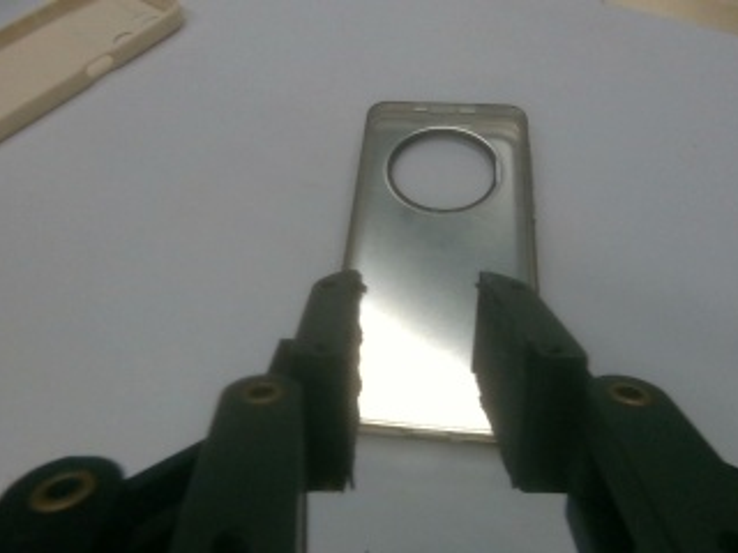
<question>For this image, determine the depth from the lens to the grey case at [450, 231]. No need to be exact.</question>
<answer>approx. 23 cm</answer>
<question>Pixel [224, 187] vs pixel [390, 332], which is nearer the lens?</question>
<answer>pixel [390, 332]</answer>
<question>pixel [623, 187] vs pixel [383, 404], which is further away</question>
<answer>pixel [623, 187]</answer>
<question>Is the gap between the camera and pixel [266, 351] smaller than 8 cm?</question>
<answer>no</answer>
